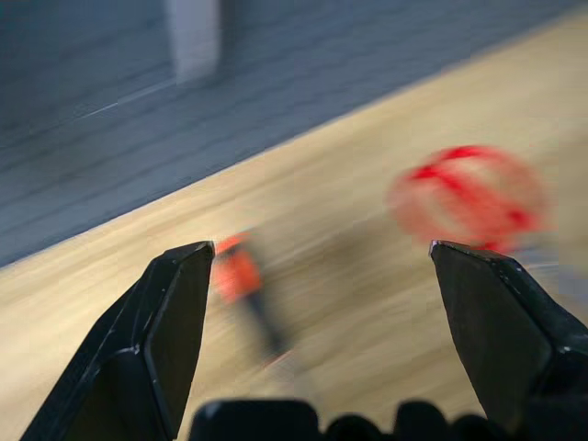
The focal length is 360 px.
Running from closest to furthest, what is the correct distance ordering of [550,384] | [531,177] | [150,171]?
[550,384]
[531,177]
[150,171]

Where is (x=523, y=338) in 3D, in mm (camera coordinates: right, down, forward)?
(43, 21, 66)

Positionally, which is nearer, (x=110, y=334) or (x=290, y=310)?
(x=110, y=334)

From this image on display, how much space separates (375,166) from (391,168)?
0.013 metres

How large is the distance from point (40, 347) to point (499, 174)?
366 millimetres

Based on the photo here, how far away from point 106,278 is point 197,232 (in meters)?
0.077

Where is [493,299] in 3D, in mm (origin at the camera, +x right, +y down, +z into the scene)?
(42, 16, 75)

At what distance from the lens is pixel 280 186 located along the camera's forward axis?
29.5 centimetres

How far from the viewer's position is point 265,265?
0.265 metres

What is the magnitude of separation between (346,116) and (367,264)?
0.455 ft

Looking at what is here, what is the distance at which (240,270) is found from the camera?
0.265 meters

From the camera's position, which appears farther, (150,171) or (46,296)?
(150,171)

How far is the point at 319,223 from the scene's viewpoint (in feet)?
0.905

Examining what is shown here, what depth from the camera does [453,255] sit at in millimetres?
96

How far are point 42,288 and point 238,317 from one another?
16.3 centimetres

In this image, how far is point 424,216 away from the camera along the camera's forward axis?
26.8 cm

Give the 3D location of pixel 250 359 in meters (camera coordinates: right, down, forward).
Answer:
(-0.027, 0.088, 0.235)

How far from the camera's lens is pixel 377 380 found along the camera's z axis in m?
0.220

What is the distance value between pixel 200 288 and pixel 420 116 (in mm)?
279

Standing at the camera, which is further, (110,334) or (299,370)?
(299,370)

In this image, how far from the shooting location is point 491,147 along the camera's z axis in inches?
11.31

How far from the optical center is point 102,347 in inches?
2.42

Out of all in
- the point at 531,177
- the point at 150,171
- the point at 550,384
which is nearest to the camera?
the point at 550,384
